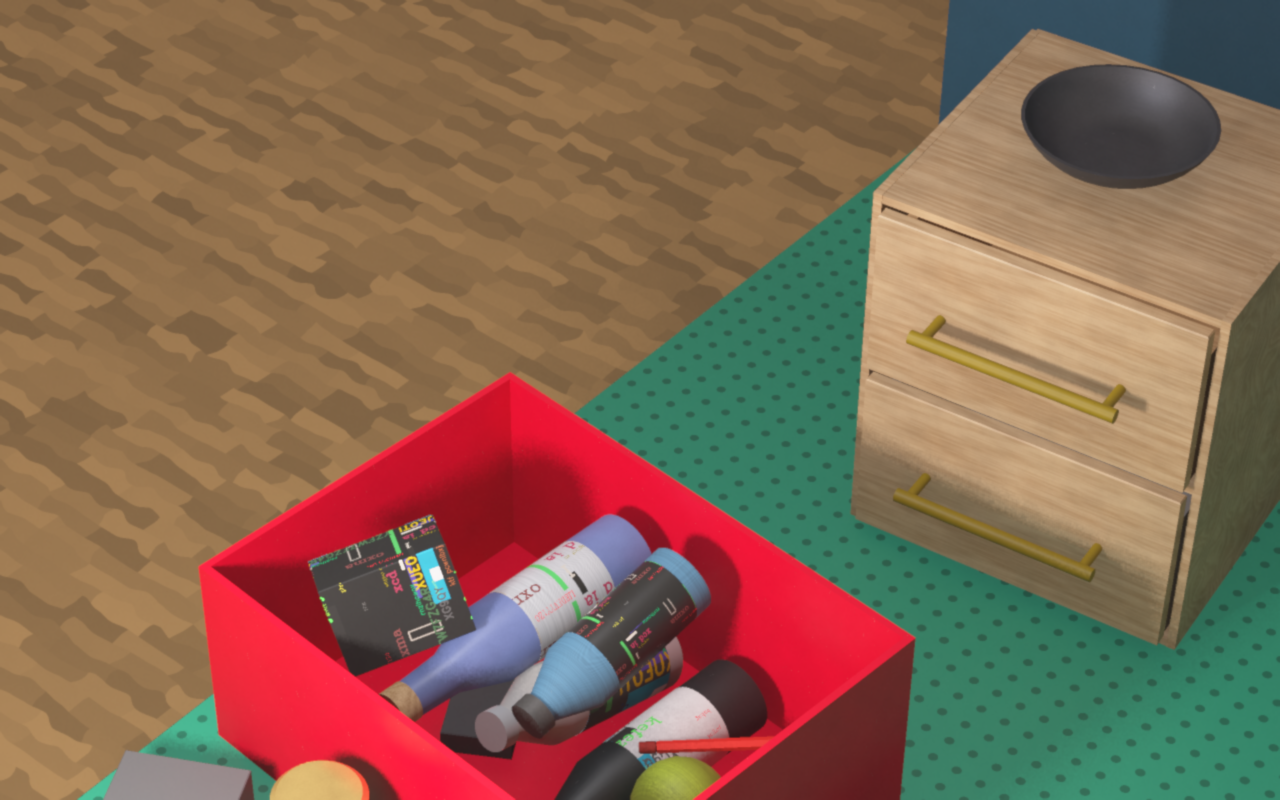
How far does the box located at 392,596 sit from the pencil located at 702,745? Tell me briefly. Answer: Somewhere around 0.24 meters.
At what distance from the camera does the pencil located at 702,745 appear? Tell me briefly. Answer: I'd say 2.10 meters.
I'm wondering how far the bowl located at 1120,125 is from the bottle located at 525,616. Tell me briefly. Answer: Somewhere around 0.58 meters.
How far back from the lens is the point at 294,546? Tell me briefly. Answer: 2.15 meters, roughly.
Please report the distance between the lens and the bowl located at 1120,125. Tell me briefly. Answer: The bowl located at 1120,125 sits about 2.24 meters away.
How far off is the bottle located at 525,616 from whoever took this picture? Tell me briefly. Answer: The depth is 2.11 meters.
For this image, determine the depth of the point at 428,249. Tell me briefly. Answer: The depth is 3.65 meters.
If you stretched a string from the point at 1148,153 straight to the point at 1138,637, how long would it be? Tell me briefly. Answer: My estimate is 0.37 meters.
